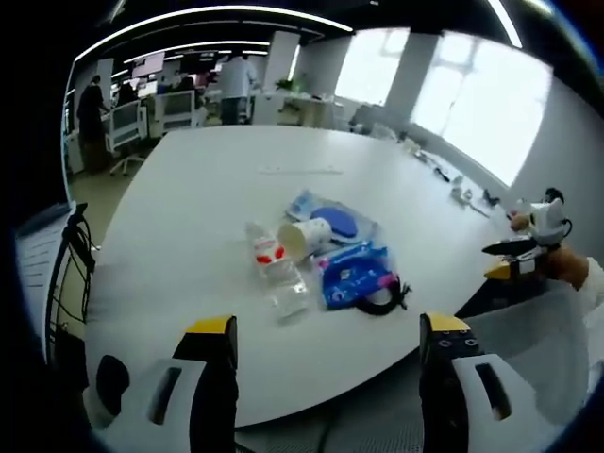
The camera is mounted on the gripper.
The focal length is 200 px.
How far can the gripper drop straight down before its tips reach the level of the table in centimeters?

16.5 centimeters.

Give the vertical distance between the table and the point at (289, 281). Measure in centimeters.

3.9 centimeters.

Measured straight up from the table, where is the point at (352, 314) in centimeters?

0.0 centimeters.

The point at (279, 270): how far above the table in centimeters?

4.8 centimeters.

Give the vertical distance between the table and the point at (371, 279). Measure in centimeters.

3.3 centimeters.

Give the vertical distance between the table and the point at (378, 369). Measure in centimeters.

0.0 centimeters.

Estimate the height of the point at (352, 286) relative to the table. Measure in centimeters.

2.1 centimeters.

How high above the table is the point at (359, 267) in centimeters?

3.4 centimeters.

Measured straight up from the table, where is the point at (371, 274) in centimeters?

3.5 centimeters.

